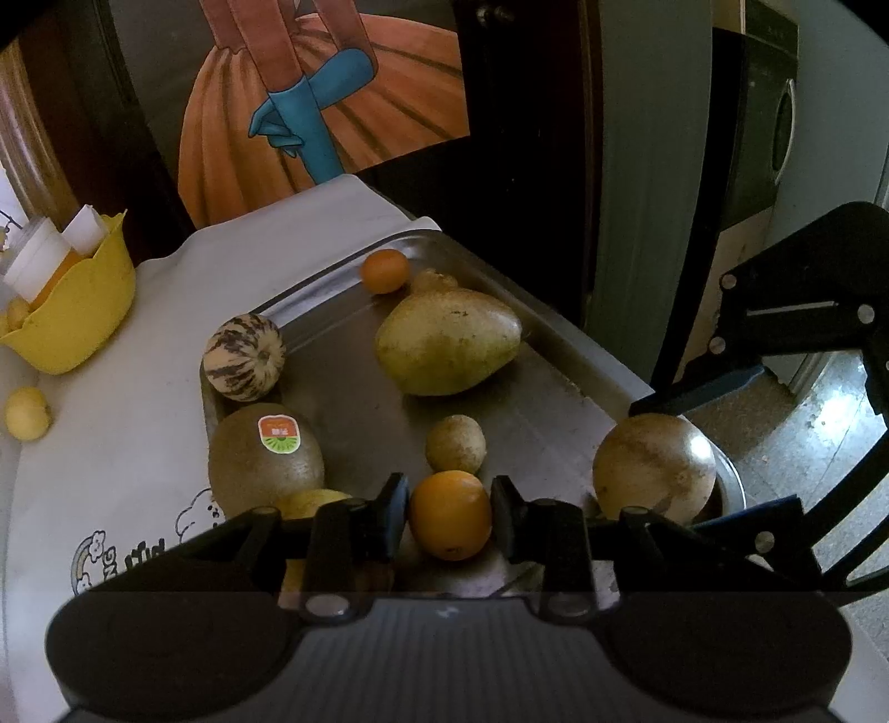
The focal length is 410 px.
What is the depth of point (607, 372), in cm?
20.0
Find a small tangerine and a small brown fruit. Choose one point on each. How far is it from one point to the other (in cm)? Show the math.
Small tangerine: pixel (384, 270), depth: about 27.0 cm
Small brown fruit: pixel (456, 443), depth: about 17.9 cm
Gap in the image plane: about 11.3 cm
Depth gap = 27.0 - 17.9 = 9.1 cm
Distance = sqrt(gap in the image plane^2 + depth gap^2) = sqrt(11.3^2 + 9.1^2) = 14.5 cm
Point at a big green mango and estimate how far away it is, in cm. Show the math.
Position in the image: (447, 340)
Opposite edges: (376, 350), (520, 333)
Size in the image = sqrt((520 - 376)^2 + (350 - 333)^2) = 145 px
Physical size: about 7.2 cm
Depth = focal length * physical size / size in the image = 410 * 7.2 / 145 = 20.4 cm
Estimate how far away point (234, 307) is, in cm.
32.5
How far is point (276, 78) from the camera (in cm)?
52.4
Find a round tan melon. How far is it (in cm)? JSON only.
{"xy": [655, 467], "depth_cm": 13.0}
